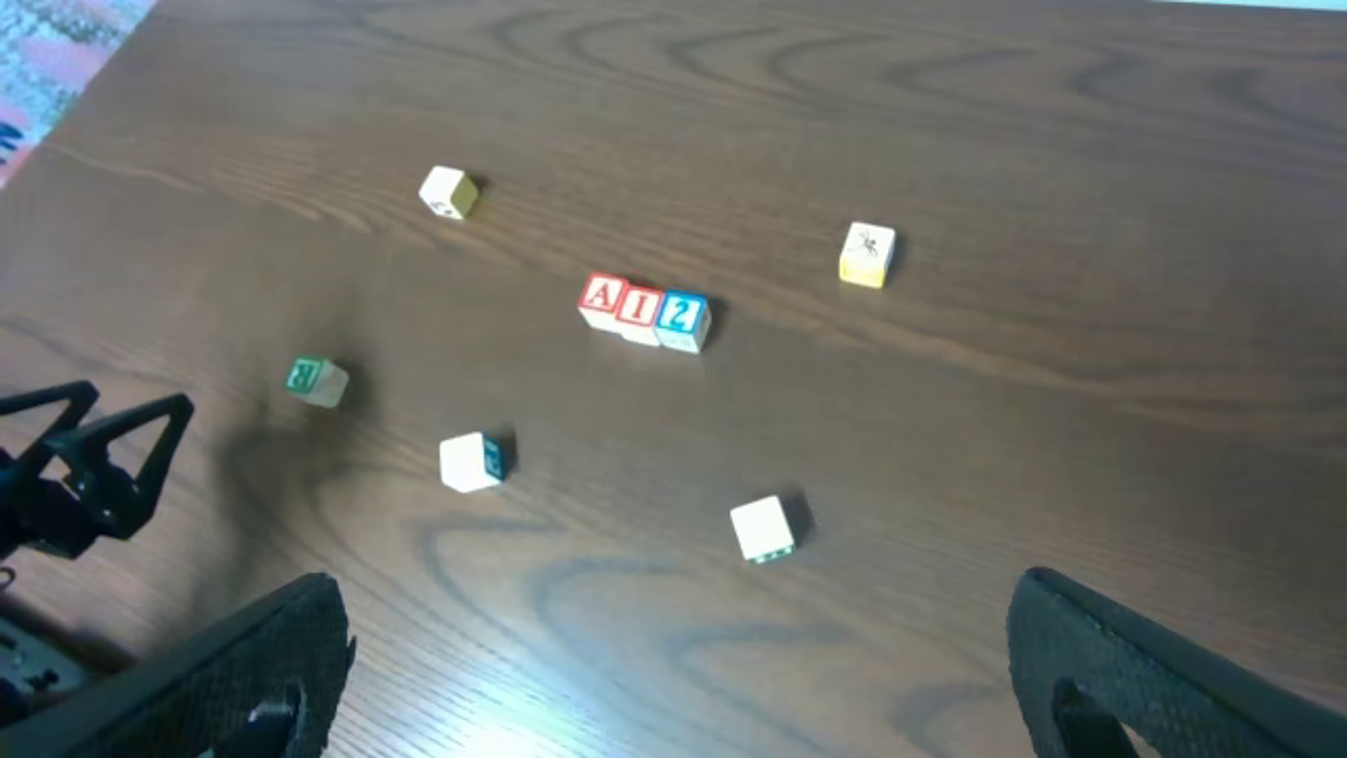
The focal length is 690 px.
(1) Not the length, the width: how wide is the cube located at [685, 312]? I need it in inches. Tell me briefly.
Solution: The true width of the cube located at [685, 312] is 1.4 inches.
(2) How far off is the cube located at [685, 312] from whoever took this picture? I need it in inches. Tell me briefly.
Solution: Relative to the camera, the cube located at [685, 312] sits at a depth of 18.5 inches.
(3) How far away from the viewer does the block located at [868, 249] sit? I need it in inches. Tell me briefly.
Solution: The z-distance from the camera to the block located at [868, 249] is 18.1 inches.
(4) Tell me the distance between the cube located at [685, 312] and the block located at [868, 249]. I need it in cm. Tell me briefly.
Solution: Between the cube located at [685, 312] and the block located at [868, 249], the distance is 13.1 centimeters.
